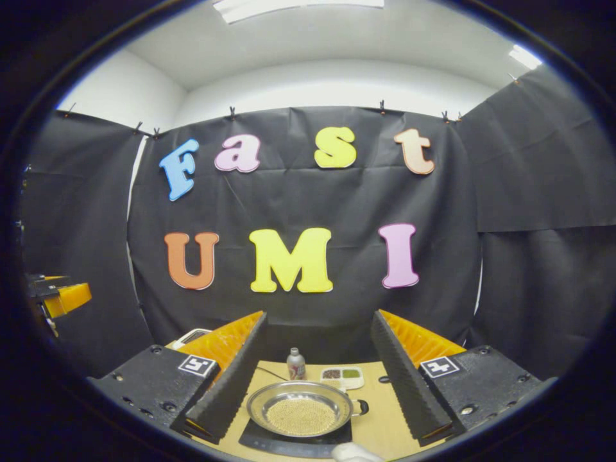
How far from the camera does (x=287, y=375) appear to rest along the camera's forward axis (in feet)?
2.184

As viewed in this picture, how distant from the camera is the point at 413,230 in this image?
840 mm

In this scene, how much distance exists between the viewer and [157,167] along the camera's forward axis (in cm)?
101.1

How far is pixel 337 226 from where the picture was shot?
0.904 m

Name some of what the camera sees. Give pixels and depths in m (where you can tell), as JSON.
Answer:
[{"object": "silver pot", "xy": [300, 411]}, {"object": "white tray", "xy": [342, 377], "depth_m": 0.609}, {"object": "small bottle", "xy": [295, 364], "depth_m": 0.578}, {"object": "flat black induction cooktop", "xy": [257, 439]}]

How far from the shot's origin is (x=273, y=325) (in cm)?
83.4

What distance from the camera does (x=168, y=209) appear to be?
0.966 m

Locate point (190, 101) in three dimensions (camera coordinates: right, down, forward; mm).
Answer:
(-1044, -1275, 1225)

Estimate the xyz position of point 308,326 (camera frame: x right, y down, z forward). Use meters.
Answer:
(-0.004, 0.473, 0.822)

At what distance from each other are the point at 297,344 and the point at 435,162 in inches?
49.72

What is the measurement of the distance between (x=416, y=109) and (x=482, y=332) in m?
1.563

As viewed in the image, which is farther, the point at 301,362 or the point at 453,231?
the point at 453,231

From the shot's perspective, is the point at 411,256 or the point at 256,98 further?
the point at 256,98

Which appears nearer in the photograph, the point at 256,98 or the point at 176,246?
the point at 176,246

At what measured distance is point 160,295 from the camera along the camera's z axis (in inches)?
35.05

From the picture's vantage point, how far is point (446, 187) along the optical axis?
33.89 inches

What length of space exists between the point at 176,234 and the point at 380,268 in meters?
1.024

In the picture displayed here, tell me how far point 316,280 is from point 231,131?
3.506 ft
